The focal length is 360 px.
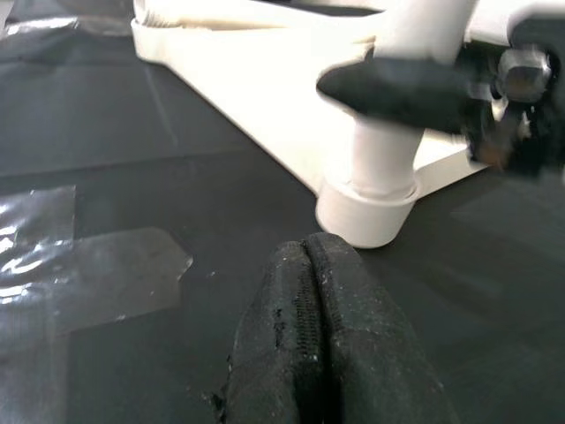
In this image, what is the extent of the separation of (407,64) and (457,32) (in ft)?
0.07

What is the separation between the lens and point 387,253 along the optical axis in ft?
0.70

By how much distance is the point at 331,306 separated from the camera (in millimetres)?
66

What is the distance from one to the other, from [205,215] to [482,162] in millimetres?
147

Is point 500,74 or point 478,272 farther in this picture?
point 478,272

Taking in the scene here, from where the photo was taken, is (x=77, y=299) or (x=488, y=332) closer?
(x=77, y=299)

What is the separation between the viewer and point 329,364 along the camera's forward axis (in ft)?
0.20

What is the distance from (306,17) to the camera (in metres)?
0.47

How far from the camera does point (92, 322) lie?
0.499 ft

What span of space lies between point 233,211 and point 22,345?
0.12 m

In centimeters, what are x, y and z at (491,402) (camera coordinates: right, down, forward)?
(8.6, 7.9, 15.2)

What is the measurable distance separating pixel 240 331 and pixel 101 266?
0.439 ft

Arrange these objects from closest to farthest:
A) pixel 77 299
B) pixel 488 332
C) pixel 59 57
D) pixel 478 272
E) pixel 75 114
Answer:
1. pixel 77 299
2. pixel 488 332
3. pixel 478 272
4. pixel 75 114
5. pixel 59 57

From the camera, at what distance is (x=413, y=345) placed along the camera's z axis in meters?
0.06

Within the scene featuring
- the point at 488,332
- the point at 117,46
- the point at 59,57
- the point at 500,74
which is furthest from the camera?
the point at 117,46

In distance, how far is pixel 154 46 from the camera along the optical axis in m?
0.38

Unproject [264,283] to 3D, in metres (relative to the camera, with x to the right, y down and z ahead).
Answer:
(-0.005, 0.014, 0.076)

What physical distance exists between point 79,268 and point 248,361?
5.72 inches

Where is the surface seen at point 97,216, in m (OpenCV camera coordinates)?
(-0.107, 0.001, 0.200)

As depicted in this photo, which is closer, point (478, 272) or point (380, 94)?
point (380, 94)

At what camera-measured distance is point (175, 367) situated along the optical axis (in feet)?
0.47

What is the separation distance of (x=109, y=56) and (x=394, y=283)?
375mm

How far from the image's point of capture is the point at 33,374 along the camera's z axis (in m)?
0.13
